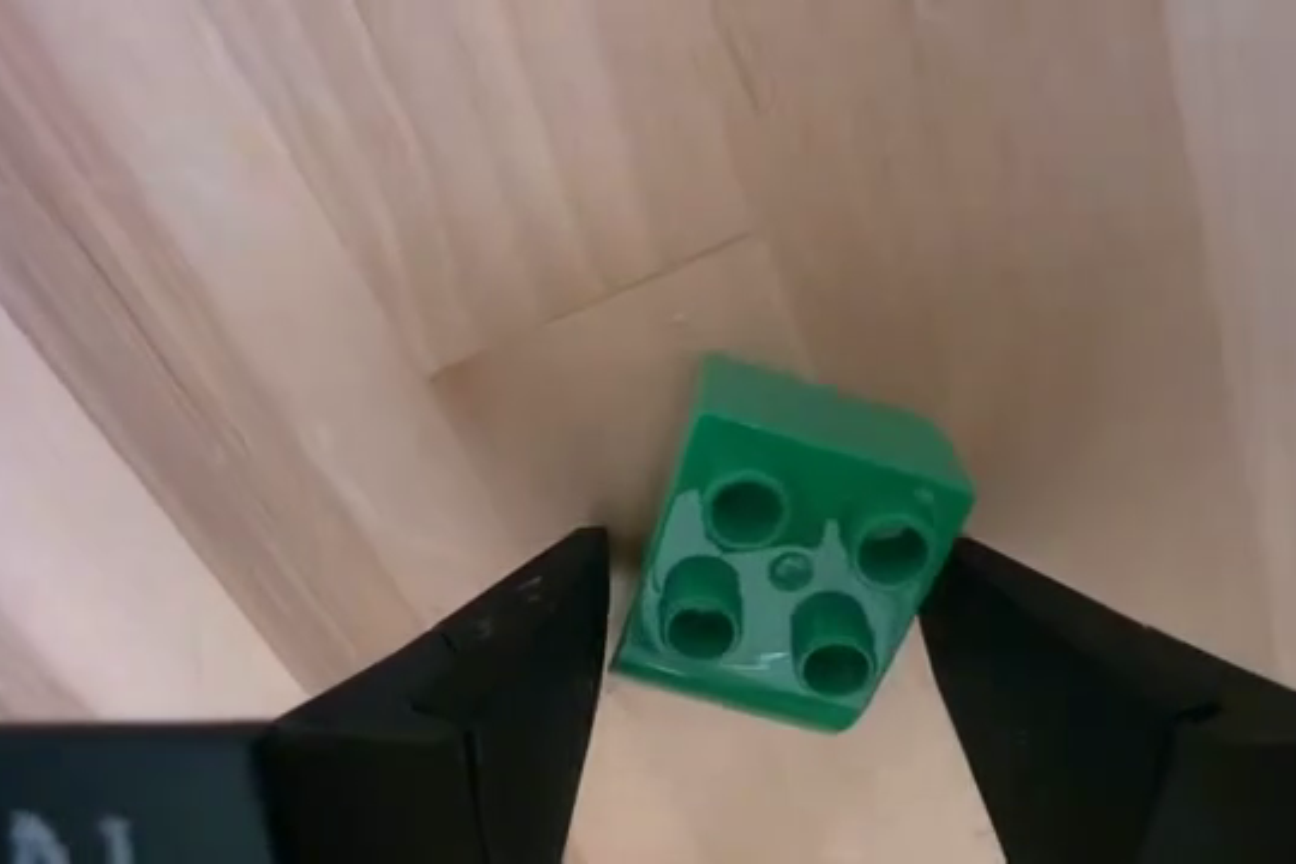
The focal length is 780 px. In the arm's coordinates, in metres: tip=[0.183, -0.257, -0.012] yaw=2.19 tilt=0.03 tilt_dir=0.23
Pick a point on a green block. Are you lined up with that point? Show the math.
Green block: pixel (793, 550)
Spot straight below the gripper: (761, 575)
Gap right in the picture ≈ 0.002 m
Gap up in the picture ≈ 0.013 m
Picture right, in the arm's axes = (cos(yaw), sin(yaw)) = (cos(2.19), sin(2.19)) = (-0.580, 0.814)
Picture up, in the arm's axes = (-sin(yaw), cos(yaw)) = (-0.814, -0.580)
Move = gap right * picture right + gap up * picture up = 0.002 * (-0.580, 0.814) + 0.013 * (-0.814, -0.580) = (-0.012, -0.006) m
New position = tip + move = (0.183, -0.257) + (-0.012, -0.006) = (0.171, -0.263) m
Distance to move = sqrt((-0.012)^2 + (-0.006)^2) = 0.013 m
Lined up (within 0.02 m)? 0.013 < 0.02, so yes
